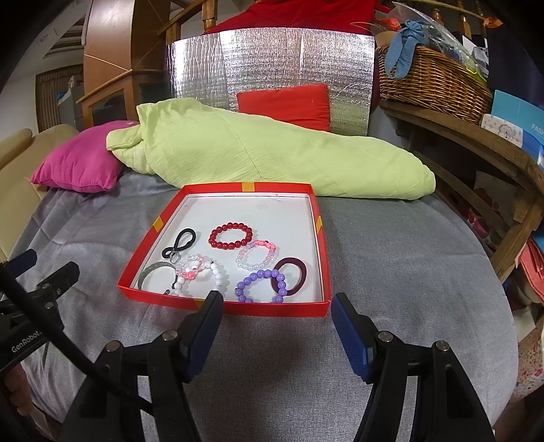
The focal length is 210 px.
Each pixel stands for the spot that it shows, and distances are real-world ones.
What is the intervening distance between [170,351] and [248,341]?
0.148 metres

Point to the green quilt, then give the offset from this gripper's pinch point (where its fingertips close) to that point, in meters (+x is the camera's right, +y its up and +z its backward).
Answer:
[272, 159], offset (-0.008, 0.204, -0.287)

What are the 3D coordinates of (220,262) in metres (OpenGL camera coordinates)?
(-0.075, -0.031, -0.278)

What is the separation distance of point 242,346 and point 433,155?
43.08 inches

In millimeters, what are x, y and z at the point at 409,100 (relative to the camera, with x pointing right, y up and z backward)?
(432, 454, -460)

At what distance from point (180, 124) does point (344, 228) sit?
0.434m

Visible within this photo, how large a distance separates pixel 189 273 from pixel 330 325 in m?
0.186

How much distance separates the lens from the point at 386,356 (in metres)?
0.062

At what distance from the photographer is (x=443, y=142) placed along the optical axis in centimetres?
66.7

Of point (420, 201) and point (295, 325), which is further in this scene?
point (420, 201)

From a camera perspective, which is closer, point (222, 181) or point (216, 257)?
point (216, 257)

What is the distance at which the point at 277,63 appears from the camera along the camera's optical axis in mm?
698

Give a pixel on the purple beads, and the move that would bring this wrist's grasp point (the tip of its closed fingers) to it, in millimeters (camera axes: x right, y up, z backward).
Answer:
(260, 285), offset (-19, -18, -120)

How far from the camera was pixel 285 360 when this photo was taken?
7.14 inches

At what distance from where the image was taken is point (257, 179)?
43.3 centimetres

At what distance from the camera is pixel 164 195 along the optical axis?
44.9 centimetres

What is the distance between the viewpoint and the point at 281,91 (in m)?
0.758

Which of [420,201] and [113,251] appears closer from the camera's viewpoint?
[113,251]

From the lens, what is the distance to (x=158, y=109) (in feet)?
1.423
